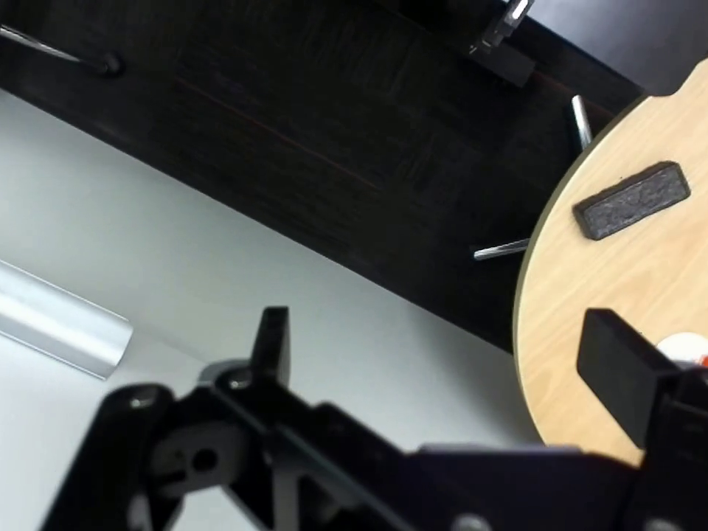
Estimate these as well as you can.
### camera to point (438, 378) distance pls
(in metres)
1.025 m.

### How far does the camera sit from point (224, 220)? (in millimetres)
1262 mm.

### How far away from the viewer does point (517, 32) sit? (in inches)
52.1 in.

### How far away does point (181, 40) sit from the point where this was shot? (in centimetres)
134.5 cm.

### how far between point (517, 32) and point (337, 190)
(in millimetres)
577 mm.

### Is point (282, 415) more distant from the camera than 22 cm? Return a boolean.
False

